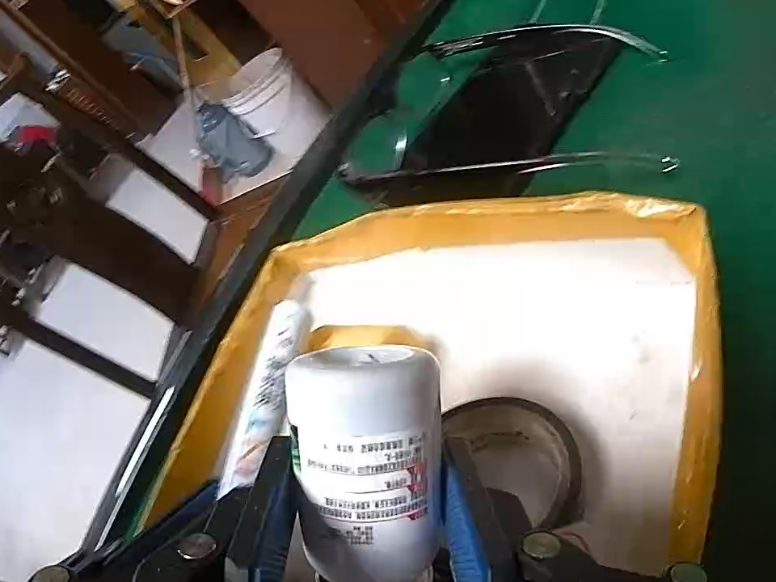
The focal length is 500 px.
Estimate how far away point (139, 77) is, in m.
2.87
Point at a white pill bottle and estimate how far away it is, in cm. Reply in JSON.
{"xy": [364, 405], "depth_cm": 9.5}
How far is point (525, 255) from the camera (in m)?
0.16
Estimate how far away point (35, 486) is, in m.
1.84
